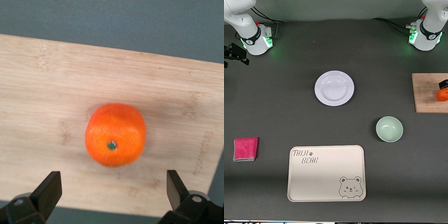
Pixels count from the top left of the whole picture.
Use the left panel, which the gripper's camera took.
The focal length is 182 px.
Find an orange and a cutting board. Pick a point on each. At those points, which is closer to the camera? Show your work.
Orange: at (115, 134), depth ≈ 17.6 cm
Cutting board: at (171, 93), depth ≈ 21.9 cm
Comparison: 17.6 < 21.9
Answer: orange
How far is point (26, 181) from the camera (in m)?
0.27
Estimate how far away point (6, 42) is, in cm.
20.3
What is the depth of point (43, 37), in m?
0.21
